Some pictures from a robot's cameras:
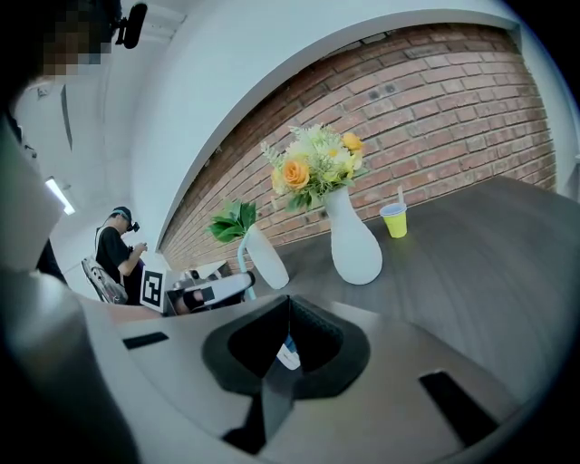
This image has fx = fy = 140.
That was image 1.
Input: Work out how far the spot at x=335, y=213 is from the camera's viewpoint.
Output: 23.9 cm
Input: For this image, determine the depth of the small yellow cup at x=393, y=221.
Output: 31.2 cm
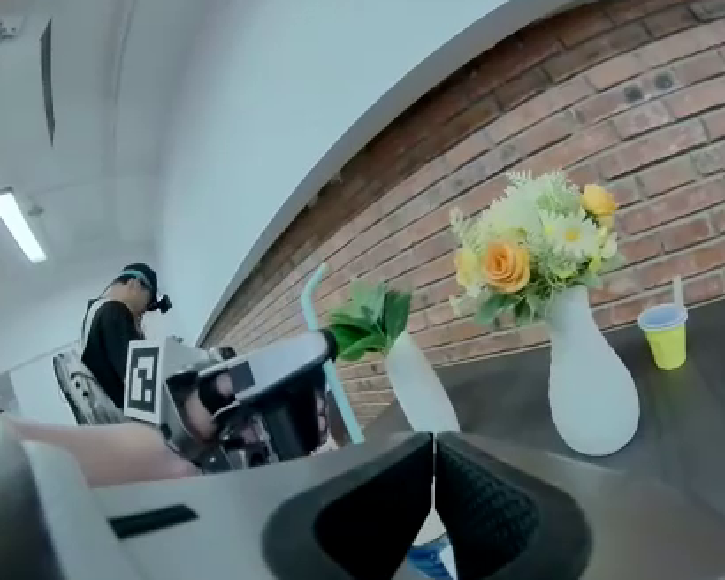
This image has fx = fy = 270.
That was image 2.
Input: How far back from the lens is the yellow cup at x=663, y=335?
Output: 20.9 cm
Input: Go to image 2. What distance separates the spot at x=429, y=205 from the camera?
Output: 66.0 cm
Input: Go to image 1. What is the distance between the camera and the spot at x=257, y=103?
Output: 47.0 cm
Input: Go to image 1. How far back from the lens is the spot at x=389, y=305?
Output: 18.6 cm
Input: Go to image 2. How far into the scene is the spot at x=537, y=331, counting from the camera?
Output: 52.8 cm
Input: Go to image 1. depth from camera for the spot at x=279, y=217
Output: 71.7 cm
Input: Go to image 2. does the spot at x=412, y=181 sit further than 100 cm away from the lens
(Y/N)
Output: N
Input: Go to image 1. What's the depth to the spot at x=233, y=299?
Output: 20.4 cm
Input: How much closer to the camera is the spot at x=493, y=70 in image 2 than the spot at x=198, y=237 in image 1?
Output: 80.2 cm
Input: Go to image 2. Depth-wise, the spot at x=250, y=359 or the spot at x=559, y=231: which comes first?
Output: the spot at x=559, y=231
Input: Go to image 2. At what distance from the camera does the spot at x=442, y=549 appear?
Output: 14.3 cm
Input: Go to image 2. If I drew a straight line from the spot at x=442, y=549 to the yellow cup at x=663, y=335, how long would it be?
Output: 37.9 cm
